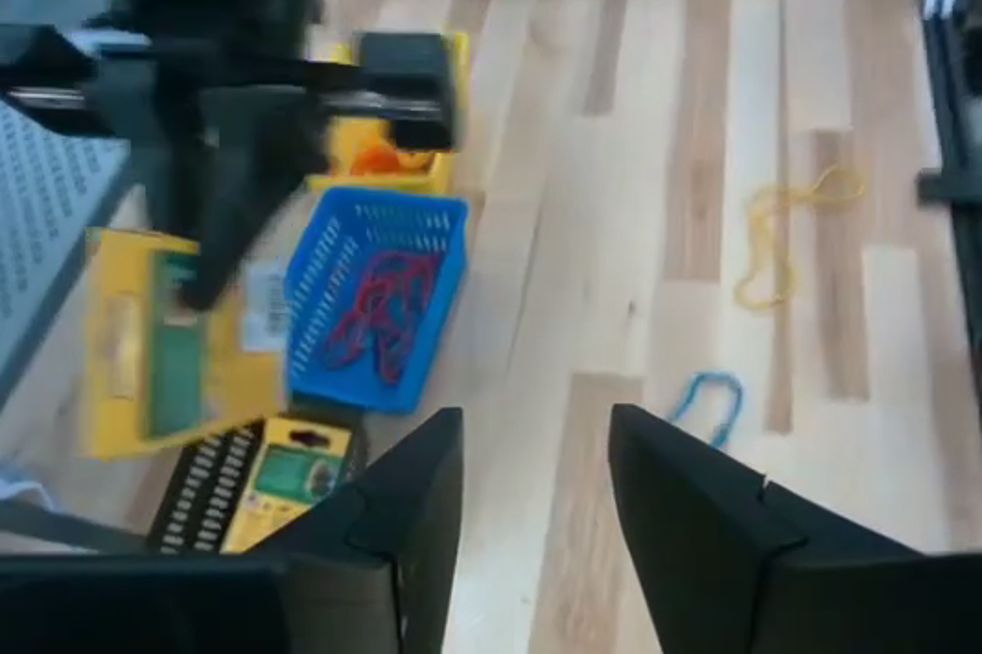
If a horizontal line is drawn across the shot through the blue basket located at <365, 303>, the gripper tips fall below it.
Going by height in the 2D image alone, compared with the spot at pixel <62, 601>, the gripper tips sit higher.
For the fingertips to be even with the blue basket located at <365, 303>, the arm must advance 329 millimetres.
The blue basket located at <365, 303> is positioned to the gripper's left.
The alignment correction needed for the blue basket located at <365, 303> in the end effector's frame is 103 millimetres left and 79 millimetres down.
